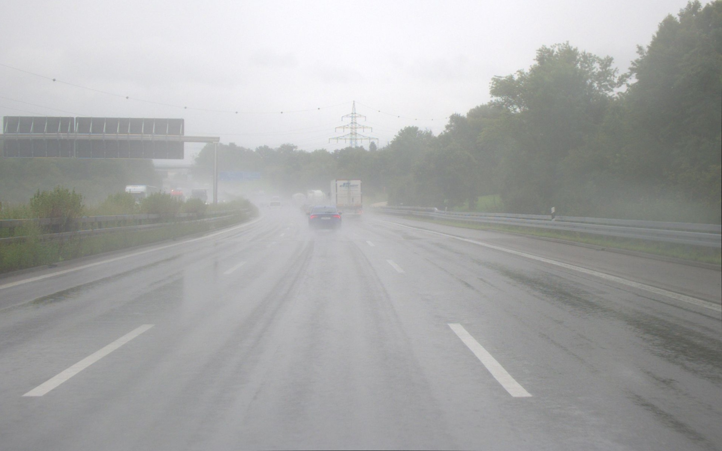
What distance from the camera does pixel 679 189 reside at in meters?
65.1

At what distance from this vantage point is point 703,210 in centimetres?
5497

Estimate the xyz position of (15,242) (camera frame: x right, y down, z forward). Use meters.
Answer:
(-7.52, 0.47, 28.23)

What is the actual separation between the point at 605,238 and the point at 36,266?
2142cm

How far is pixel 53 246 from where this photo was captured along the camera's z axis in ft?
104

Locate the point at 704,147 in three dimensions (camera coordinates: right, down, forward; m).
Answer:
(19.81, -4.17, 73.78)

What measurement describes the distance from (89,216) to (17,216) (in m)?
2.72

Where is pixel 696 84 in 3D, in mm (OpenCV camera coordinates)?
(18850, -7571, 71871)

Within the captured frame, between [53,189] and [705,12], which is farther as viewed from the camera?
[705,12]

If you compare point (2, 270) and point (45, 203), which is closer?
point (2, 270)

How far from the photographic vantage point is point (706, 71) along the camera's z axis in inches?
2812

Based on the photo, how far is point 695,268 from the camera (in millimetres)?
28844

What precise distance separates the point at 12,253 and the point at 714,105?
52.9 m

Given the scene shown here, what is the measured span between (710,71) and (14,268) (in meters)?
52.2

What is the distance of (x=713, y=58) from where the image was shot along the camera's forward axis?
72.4 m

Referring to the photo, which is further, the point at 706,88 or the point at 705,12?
the point at 705,12

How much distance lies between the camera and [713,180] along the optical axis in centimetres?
6367

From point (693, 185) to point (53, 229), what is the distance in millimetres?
41579

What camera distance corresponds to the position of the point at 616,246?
39.8 meters

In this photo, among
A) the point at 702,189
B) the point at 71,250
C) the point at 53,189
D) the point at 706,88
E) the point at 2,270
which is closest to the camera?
the point at 2,270

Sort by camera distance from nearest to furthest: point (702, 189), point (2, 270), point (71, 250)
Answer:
point (2, 270)
point (71, 250)
point (702, 189)

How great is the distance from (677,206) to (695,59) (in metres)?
16.7

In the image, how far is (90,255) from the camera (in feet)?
118
